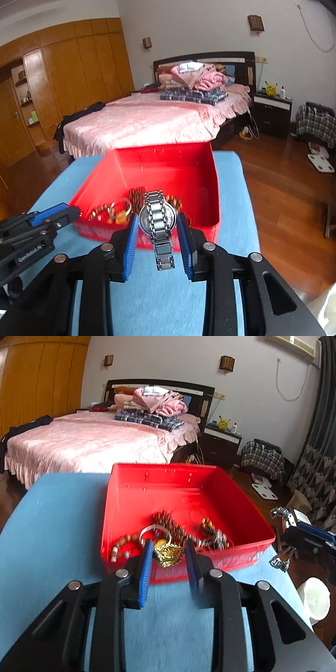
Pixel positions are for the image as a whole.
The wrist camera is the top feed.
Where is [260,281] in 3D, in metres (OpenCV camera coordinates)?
(0.041, 0.048, 0.048)

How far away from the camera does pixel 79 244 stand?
9.30 inches

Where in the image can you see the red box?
[217, 186]

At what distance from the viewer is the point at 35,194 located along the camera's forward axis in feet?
4.316

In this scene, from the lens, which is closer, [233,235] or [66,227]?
[233,235]

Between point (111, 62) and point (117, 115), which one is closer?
point (117, 115)

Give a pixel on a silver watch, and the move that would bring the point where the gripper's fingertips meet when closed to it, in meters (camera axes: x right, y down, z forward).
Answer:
(157, 220), offset (0.000, -0.004, -0.013)

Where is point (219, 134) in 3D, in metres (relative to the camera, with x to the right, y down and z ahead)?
(0.455, -0.304, 1.346)

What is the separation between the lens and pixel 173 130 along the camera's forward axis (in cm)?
94.2

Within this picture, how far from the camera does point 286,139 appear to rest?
58.04 inches

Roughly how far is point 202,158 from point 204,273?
317mm

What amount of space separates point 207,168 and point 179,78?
3.943ft

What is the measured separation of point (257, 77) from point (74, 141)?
2.311 meters

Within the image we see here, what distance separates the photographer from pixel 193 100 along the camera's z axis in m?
1.271

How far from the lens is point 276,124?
4.878ft

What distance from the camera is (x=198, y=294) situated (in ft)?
0.511

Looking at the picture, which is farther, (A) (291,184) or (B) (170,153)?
(A) (291,184)

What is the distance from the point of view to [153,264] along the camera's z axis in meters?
0.202

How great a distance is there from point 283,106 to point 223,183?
168.9 centimetres
